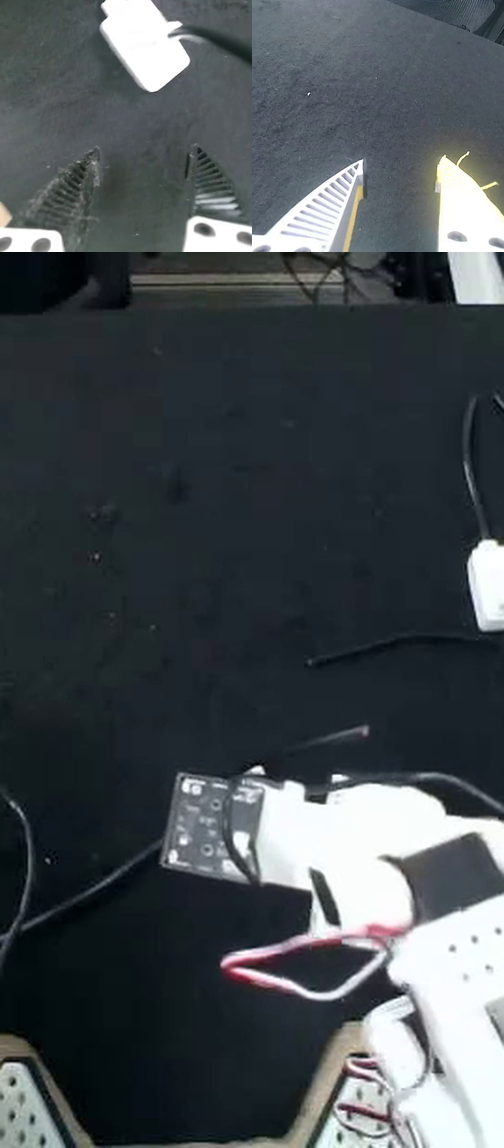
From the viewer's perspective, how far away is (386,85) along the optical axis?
26.0cm

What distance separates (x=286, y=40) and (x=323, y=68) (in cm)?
5.8

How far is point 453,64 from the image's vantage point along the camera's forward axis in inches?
11.90

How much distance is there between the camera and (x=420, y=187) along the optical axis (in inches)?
7.83

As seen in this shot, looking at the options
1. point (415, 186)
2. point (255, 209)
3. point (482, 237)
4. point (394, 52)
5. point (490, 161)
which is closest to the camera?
point (482, 237)

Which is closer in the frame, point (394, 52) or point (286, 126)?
point (286, 126)

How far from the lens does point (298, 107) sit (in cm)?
22.4

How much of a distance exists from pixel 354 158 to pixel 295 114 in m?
0.068

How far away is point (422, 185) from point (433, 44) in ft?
0.669

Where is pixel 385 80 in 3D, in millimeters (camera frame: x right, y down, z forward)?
(8, -50, 263)

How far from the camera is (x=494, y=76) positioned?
0.303 metres

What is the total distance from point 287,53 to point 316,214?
22.0 centimetres

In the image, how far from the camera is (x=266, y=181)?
0.597ft

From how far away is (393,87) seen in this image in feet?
0.851

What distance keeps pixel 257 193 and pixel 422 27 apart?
0.290 m

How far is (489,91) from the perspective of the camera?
0.285 meters

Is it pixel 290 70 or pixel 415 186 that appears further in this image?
pixel 290 70

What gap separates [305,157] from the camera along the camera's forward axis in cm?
19.8

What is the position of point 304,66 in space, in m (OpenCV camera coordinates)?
(-0.077, -0.062, 0.254)

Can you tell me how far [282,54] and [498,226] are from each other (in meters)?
0.253

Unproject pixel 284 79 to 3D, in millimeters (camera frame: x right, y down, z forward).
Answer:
(-92, -46, 240)

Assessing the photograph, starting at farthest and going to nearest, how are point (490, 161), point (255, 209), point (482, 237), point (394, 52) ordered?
point (394, 52), point (490, 161), point (255, 209), point (482, 237)

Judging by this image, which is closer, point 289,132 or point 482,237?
point 482,237
